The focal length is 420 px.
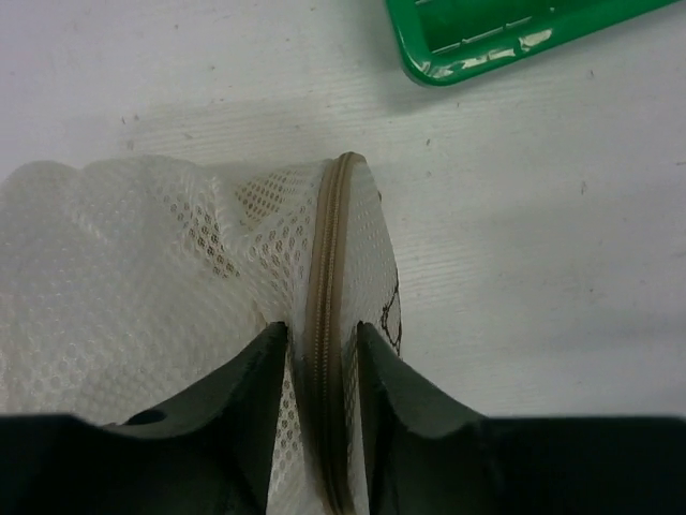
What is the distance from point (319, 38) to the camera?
234 mm

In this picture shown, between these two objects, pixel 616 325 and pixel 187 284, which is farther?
pixel 616 325

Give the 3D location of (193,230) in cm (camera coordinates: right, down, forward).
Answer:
(-6.9, -1.4, 18.4)

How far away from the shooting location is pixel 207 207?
184 millimetres

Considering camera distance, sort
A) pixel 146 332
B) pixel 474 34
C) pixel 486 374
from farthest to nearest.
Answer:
pixel 486 374 > pixel 474 34 > pixel 146 332

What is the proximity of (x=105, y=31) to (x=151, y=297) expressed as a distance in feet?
0.53

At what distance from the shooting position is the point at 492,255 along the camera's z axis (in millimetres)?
267

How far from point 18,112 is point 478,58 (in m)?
0.25

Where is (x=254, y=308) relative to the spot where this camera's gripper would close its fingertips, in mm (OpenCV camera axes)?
(-31, -5, 25)

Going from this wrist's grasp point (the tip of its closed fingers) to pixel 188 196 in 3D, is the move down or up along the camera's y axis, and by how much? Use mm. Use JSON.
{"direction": "up", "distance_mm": 53}

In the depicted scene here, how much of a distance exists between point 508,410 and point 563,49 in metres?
0.23

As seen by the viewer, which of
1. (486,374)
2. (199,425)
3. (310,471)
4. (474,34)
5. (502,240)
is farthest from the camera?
(486,374)

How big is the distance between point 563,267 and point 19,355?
0.29m

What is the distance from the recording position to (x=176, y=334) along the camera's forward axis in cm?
17.3

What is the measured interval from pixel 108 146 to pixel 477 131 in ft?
0.72

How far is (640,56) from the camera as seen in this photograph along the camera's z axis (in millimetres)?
242

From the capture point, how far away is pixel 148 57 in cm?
23.3

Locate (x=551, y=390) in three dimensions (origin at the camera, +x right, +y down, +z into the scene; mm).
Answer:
(142, 91, 292)

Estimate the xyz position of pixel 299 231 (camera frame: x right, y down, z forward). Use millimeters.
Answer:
(-18, -11, 148)

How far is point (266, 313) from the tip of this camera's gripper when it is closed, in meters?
0.03

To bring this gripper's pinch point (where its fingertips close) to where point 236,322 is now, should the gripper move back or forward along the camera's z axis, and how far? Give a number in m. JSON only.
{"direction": "forward", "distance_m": 0.024}

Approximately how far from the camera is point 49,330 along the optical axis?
165 mm

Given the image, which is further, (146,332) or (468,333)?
(468,333)

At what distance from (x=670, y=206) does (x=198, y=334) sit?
29.0 cm

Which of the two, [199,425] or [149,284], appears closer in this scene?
[199,425]

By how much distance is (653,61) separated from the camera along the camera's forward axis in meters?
0.24

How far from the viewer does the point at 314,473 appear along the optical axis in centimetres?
13.4
